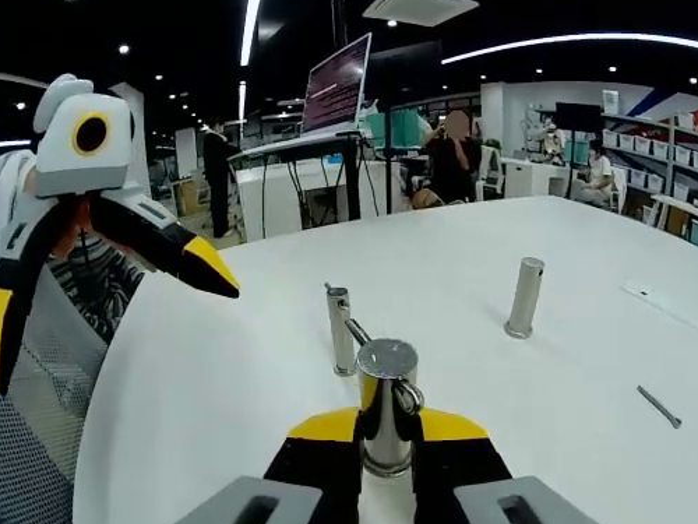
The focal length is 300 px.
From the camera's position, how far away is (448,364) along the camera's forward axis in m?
0.194

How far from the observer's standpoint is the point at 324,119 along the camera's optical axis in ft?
2.282

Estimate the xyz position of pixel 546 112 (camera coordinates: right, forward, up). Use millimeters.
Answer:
(3603, 4129, 2895)

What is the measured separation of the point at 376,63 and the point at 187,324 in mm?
1932

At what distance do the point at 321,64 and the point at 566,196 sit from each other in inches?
137.50

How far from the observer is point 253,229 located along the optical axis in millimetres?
1996

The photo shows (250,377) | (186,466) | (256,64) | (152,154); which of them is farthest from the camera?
(152,154)

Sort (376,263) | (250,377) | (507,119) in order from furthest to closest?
(507,119) > (376,263) > (250,377)

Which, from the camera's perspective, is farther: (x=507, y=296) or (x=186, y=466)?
(x=507, y=296)

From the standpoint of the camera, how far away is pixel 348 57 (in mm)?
589

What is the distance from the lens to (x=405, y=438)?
95 mm

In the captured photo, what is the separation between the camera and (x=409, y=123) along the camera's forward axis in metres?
1.665

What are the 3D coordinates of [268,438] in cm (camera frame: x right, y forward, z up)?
(-4.9, 14.7, -10.1)

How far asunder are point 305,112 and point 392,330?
2.588 ft

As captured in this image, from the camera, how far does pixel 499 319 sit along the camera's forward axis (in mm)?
237

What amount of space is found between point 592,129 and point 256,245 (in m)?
3.750

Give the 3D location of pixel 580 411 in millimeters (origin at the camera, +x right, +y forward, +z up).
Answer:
(145, 127, -93)

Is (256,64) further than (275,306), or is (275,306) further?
(256,64)

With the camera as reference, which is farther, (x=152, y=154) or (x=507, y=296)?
(x=152, y=154)

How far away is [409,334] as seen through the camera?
232 millimetres

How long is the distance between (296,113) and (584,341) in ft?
18.823

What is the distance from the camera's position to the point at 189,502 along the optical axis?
100 mm

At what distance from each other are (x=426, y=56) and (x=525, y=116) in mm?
4524
